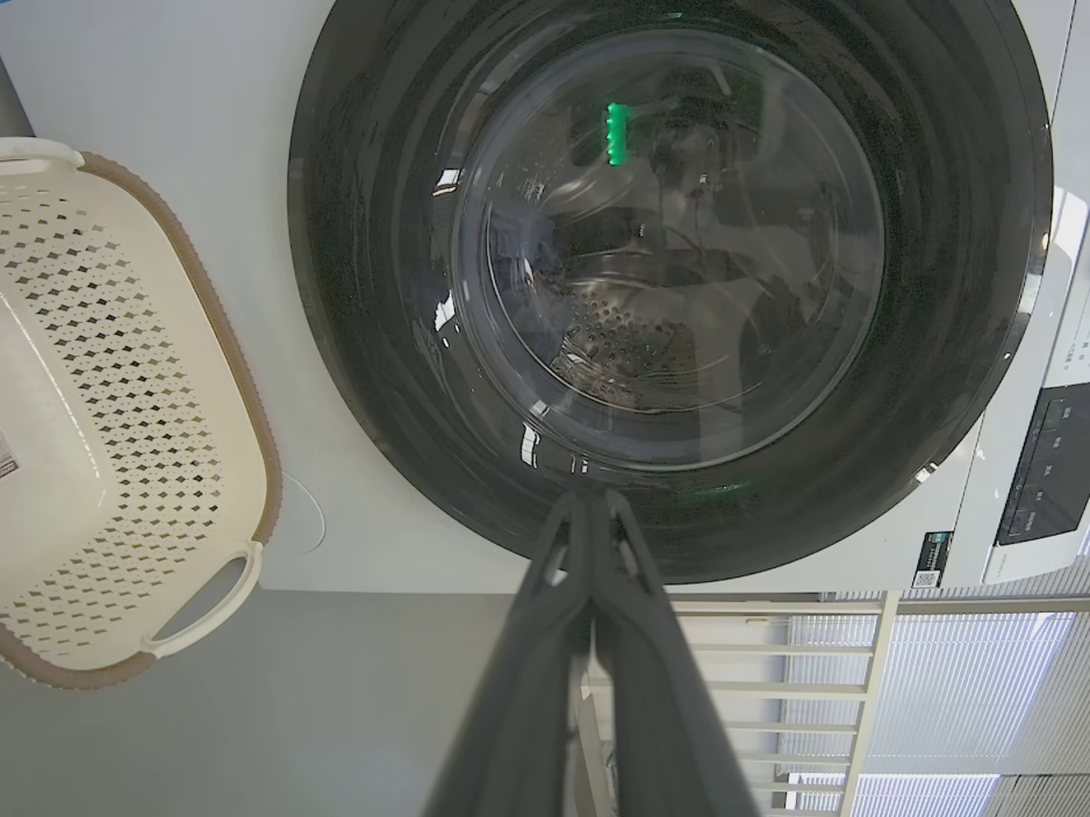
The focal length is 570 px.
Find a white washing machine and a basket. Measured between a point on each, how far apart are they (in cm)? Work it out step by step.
White washing machine: at (733, 257), depth ≈ 39.6 cm
Basket: at (73, 478), depth ≈ 42.1 cm
Gap across the image ≈ 52.1 cm
Depth gap = 42.1 - 39.6 = 2.5 cm
Distance = √(gap across the image² + depth gap²) = √(52.1² + 2.5²) = 52.2 cm
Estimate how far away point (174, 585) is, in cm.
38.3
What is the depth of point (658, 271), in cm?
41.1
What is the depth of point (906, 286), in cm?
34.6
